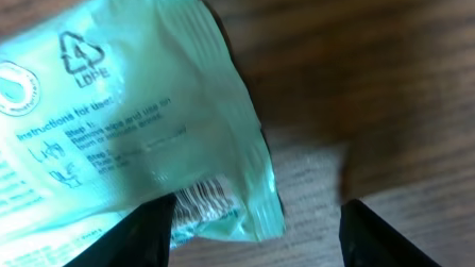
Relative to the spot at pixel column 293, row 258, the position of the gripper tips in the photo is higher.
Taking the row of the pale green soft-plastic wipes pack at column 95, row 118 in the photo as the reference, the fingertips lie below it.
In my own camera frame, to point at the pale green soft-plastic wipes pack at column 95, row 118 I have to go up.
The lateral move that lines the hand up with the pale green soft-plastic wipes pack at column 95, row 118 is 43 mm to the left.
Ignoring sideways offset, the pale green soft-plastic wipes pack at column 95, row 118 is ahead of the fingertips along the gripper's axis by 8 mm.
